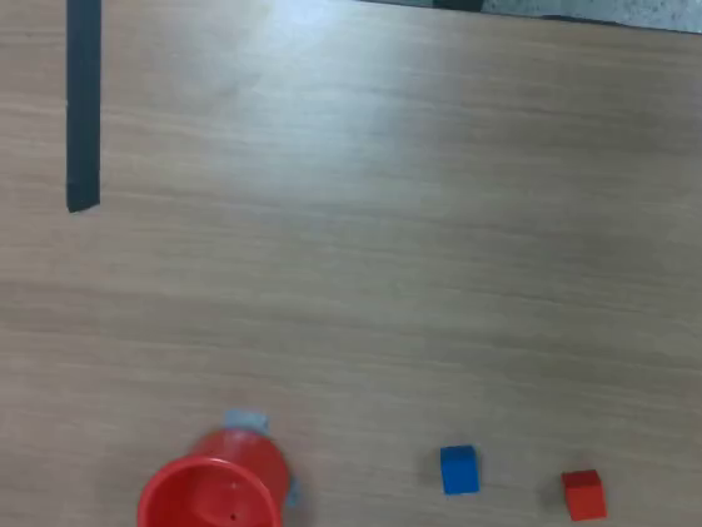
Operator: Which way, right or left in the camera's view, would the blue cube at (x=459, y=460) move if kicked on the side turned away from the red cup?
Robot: Left.
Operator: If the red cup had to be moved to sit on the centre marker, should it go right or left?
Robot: Right.
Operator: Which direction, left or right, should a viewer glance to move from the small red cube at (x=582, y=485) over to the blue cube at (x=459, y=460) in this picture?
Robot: Left.
